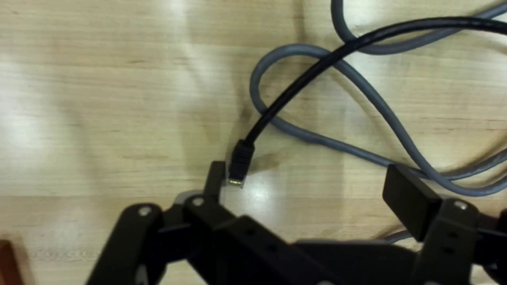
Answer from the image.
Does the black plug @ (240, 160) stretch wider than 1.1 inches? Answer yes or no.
No.
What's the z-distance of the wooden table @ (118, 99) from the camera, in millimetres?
171 millimetres, roughly.
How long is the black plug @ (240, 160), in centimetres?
2.8 centimetres, roughly.
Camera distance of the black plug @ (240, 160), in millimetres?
Close to 175 millimetres.
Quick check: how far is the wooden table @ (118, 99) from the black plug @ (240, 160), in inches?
The distance is about 3.2 inches.
